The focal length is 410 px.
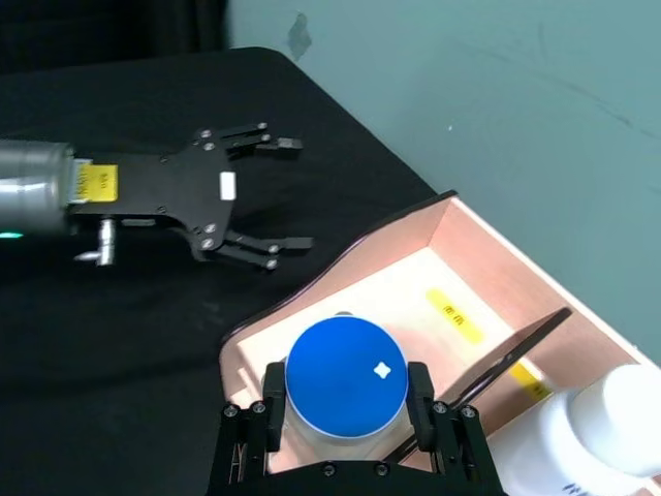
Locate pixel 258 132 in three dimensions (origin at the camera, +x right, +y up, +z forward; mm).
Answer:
(-50, 83, 294)

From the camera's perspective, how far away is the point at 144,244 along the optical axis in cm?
39.9

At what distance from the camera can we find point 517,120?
1.334ft

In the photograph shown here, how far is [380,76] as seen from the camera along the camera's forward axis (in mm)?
546

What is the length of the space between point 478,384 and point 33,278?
37.2cm

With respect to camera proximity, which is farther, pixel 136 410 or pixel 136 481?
pixel 136 410

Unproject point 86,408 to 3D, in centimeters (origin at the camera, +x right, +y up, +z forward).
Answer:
(-17.5, -11.7, 29.3)

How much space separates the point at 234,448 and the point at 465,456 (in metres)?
0.07

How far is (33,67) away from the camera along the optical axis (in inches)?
29.64

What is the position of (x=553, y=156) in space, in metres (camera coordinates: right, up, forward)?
(0.217, 0.088, 0.389)

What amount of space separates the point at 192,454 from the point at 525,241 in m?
0.39

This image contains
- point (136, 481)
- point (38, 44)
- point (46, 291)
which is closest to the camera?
point (136, 481)

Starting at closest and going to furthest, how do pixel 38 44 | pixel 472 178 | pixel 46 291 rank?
pixel 46 291 → pixel 472 178 → pixel 38 44

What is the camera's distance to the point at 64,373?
1.007 ft

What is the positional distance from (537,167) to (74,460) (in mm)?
462

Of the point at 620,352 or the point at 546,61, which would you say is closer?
the point at 620,352

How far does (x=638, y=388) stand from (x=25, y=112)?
0.65 m

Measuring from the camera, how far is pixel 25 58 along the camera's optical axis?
73.8 centimetres

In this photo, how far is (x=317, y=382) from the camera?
0.509 ft

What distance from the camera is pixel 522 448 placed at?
0.18 meters

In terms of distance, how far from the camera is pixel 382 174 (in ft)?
1.74

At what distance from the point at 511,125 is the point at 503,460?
0.33 meters

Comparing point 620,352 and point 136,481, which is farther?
point 136,481
